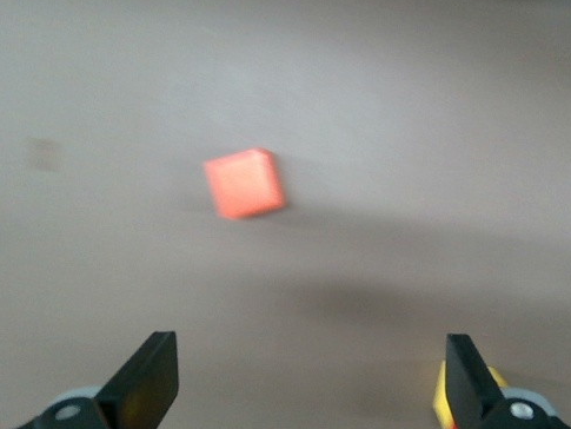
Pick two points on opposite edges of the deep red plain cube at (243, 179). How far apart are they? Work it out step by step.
Physical size ≈ 5.3 cm
Endpoints: (236, 154), (253, 214)
Size in pixels = √((253 − 236)² + (214 − 154)²) = 62 px
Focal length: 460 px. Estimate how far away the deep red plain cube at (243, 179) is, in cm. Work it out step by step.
Depth = focal length × physical size ÷ size in pixels = 460 × 5.3 ÷ 62 = 39.3 cm
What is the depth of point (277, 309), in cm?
43.2
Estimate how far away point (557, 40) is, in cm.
43.5
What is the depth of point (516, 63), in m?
0.434
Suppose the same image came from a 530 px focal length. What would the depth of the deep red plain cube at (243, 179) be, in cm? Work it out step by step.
Depth = focal length × physical size ÷ size in pixels = 530 × 5.3 ÷ 62 = 45.3 cm
